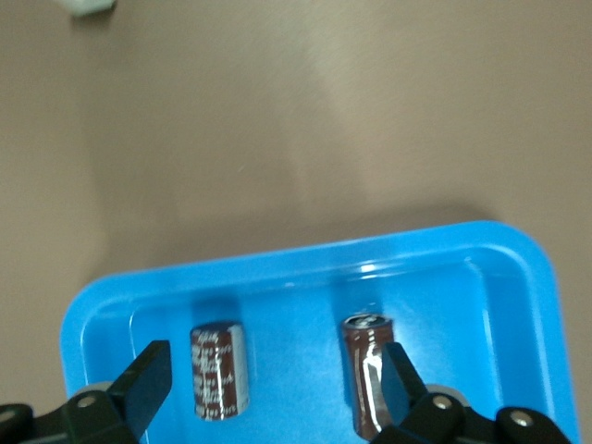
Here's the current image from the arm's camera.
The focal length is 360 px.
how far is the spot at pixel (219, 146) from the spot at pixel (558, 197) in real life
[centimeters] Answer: 20
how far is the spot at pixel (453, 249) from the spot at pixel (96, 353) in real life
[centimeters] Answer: 20
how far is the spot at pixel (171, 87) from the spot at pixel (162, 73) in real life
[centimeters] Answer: 1
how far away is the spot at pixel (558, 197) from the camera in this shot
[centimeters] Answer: 21
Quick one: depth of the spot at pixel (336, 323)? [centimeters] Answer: 21
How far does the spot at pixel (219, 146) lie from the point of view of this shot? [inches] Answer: 9
